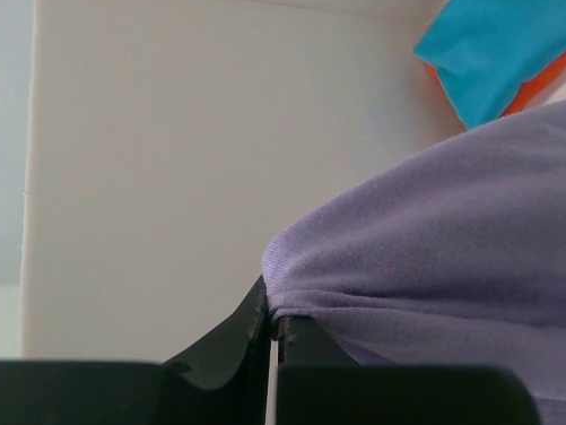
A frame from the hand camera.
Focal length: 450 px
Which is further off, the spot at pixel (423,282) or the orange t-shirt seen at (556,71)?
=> The orange t-shirt seen at (556,71)
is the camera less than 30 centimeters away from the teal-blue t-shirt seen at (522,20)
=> No
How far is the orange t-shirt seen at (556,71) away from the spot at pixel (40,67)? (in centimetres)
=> 54 centimeters
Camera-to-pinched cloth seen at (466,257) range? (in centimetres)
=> 13 centimeters
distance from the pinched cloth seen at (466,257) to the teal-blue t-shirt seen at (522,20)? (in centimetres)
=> 42 centimeters
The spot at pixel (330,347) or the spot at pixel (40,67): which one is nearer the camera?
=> The spot at pixel (330,347)
